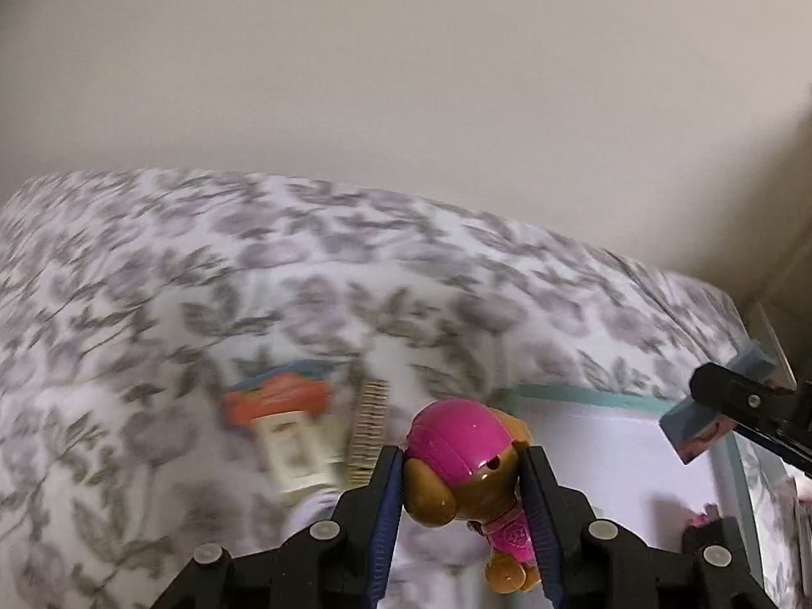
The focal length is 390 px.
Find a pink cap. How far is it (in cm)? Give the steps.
Position in the image: (454, 435)
Endpoints: (425, 462), (488, 408)
Size in the image = √((488 - 425)² + (462 - 408)²) = 83 px
True size ≈ 2.6 cm
Distance = focal length · true size / size in the image = 390 · 2.6 / 83 = 12.2 cm
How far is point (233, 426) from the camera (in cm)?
23.4
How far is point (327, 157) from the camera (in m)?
0.399
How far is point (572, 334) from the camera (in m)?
0.360
